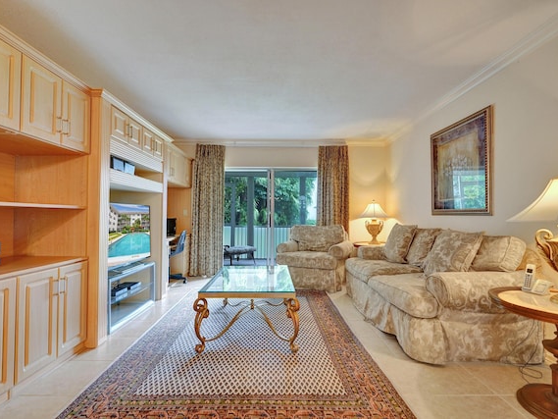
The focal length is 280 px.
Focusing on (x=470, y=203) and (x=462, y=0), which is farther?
(x=470, y=203)

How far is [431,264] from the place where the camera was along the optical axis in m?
2.62

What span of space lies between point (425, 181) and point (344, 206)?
148 cm

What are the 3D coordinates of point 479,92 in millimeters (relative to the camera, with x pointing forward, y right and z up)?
(2777, 2011, 1173)

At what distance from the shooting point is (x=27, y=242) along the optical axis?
2244mm

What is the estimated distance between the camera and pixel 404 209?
14.3 feet

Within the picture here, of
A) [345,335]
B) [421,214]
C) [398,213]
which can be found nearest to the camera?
[345,335]

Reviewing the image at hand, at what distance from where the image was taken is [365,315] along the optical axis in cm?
290

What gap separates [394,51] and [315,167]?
2.86 metres

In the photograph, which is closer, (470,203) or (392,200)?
(470,203)

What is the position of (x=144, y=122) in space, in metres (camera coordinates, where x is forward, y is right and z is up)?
(3.07, -1.50, 0.98)

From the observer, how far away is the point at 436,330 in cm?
205

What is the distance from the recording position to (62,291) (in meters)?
2.00

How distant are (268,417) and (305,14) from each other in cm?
251

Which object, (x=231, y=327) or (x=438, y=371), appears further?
(x=231, y=327)

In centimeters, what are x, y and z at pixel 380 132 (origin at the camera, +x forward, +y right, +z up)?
(461, 169, 128)

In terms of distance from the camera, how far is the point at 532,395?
5.34 ft

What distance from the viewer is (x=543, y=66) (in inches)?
83.1

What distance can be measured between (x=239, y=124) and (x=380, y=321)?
3222 mm

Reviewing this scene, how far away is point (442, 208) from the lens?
3.35 meters

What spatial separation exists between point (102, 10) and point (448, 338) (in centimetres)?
335

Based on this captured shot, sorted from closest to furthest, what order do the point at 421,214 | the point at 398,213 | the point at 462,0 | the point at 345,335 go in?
the point at 462,0, the point at 345,335, the point at 421,214, the point at 398,213

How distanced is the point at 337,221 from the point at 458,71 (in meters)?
2.84
